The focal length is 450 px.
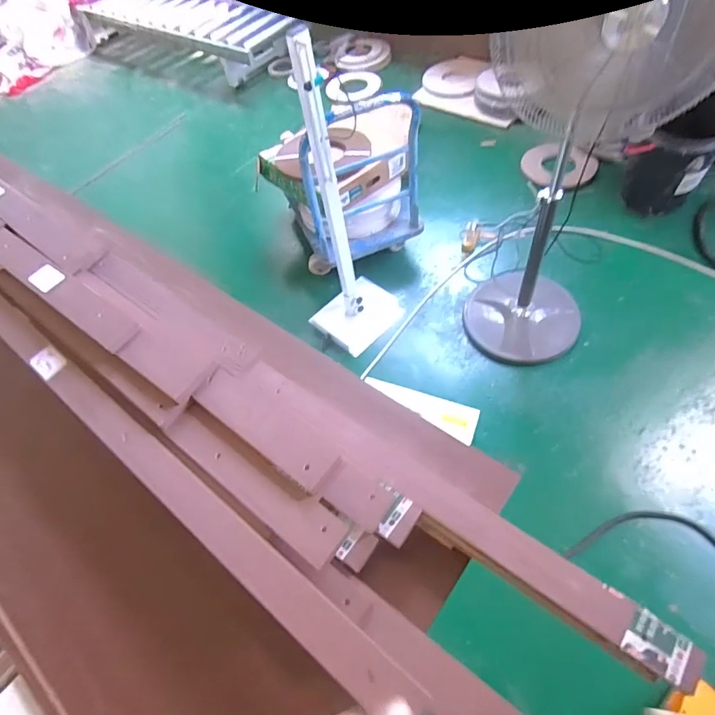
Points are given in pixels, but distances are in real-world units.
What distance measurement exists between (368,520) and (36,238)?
0.825 m

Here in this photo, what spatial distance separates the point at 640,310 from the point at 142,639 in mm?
2207

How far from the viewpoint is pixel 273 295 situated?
2.187m

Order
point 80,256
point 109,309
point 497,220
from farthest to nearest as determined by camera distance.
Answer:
1. point 497,220
2. point 80,256
3. point 109,309

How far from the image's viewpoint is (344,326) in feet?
6.316

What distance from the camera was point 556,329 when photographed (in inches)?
72.73

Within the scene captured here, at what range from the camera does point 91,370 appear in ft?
2.434

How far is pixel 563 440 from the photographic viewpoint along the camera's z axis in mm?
1598

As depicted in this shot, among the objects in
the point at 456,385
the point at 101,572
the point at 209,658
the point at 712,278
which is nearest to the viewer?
the point at 209,658

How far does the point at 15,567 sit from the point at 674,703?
4.779ft

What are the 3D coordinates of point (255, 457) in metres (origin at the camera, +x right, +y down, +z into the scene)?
(-0.138, 0.135, 0.614)

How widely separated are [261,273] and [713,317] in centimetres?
208.1

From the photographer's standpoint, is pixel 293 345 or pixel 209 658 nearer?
pixel 209 658

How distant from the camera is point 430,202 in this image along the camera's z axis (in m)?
2.519

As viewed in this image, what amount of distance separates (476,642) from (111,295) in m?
1.196

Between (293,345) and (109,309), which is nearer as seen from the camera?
(109,309)

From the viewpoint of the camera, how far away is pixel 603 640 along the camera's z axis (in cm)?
53.2

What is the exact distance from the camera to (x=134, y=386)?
0.691m

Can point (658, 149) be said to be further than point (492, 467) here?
Yes

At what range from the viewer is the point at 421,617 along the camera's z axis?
631 millimetres

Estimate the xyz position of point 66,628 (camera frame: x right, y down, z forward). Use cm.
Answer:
(-42.1, 39.2, 65.7)

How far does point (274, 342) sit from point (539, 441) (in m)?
1.102

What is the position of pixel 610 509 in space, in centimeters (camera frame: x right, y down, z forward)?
(82.4, 49.4, 147.9)
